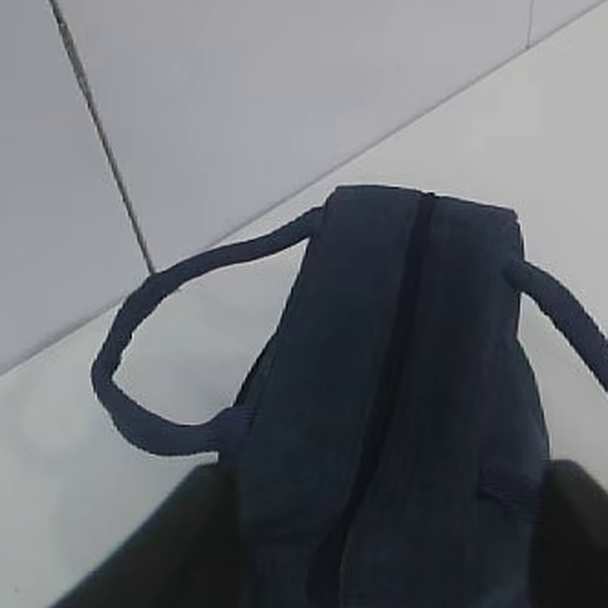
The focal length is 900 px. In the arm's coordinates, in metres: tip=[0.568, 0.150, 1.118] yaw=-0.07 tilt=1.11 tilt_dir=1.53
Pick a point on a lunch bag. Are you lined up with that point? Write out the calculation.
Lunch bag: pixel (394, 431)
Spot straight below the gripper: below the image
Error right in the image ≈ -0.004 m
Error up in the image ≈ 0.140 m
Image right, in the arm's axes = (cos(yaw), sin(yaw)) = (cos(-0.07), sin(-0.07)) = (0.998, -0.070)
Image up, in the arm's axes = (-sin(yaw), cos(yaw)) = (0.070, 0.998)
Move = error right * image right + error up * image up = -0.004 * (0.998, -0.070) + 0.140 * (0.070, 0.998) = (0.006, 0.140) m
New position = tip + move = (0.568, 0.150) + (0.006, 0.140) = (0.574, 0.290) m
Distance to move = sqrt(0.006^2 + 0.140^2) = 0.140 m
Lined up (within 0.02 m)? 0.140 >= 0.02, so no
